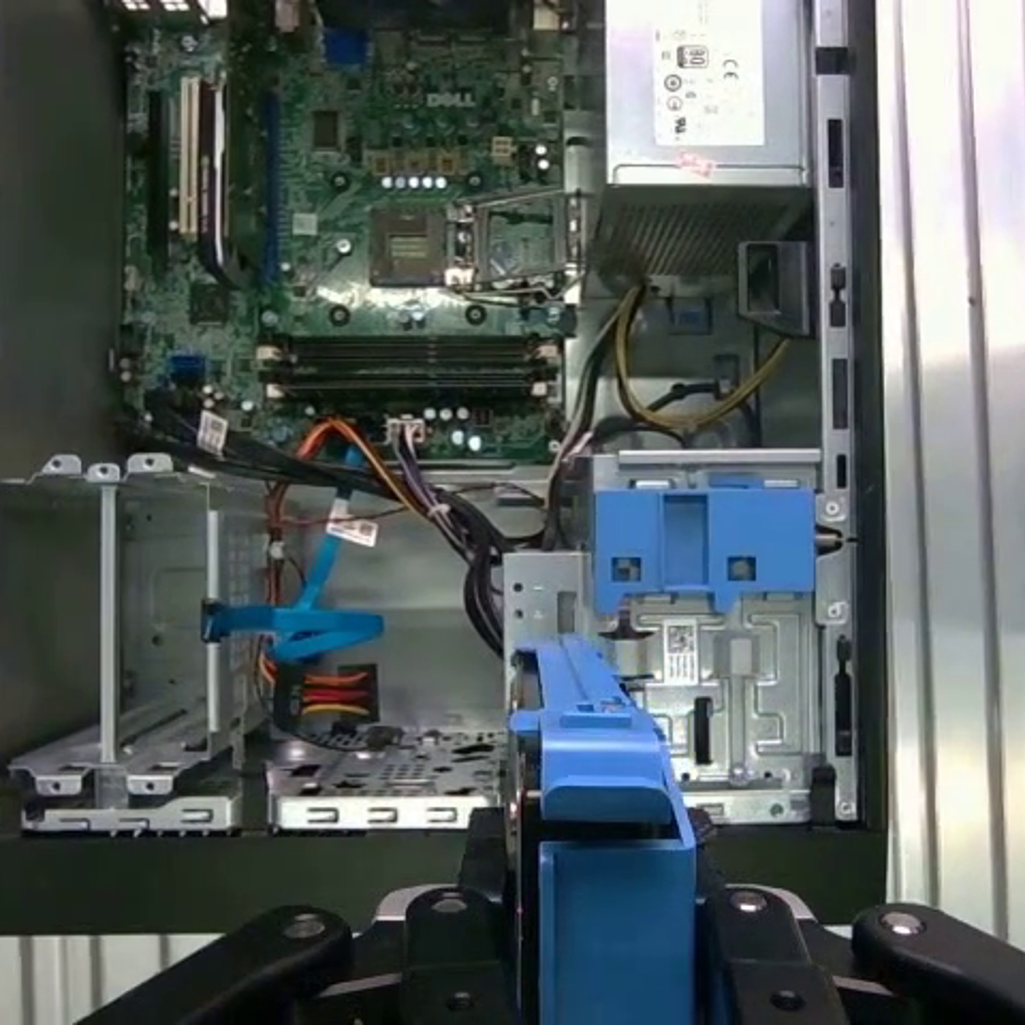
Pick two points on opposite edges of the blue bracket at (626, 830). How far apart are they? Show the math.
Real size ~ 1.9 cm
Edge pixels: (552, 838), (688, 824)
Size in the image = sqrt((688 - 552)**2 + (838 - 824)**2) = 137 px
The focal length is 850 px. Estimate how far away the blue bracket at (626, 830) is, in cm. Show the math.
Depth = focal length * real size / size in the image = 850 * 1.9 / 137 = 11.8 cm
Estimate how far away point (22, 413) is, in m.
0.34
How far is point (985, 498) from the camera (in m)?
0.49
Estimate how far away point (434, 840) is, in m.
0.31
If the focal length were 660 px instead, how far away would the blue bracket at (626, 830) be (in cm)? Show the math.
Depth = focal length * real size / size in the image = 660 * 1.9 / 137 = 9.2 cm
